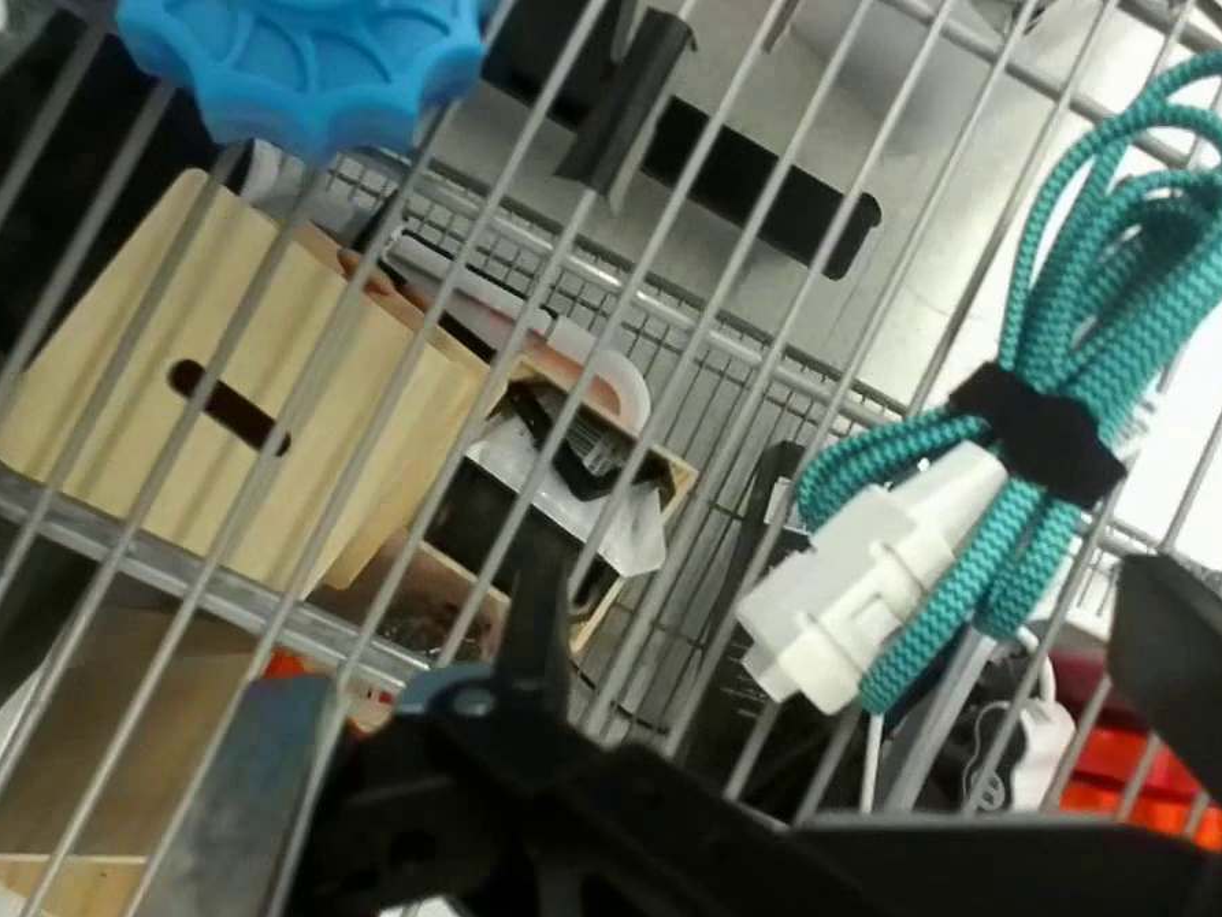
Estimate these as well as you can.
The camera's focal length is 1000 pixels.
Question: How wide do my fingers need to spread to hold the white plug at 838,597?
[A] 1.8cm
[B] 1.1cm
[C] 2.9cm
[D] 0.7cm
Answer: C

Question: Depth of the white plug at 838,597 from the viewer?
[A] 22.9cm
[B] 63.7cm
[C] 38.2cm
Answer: A

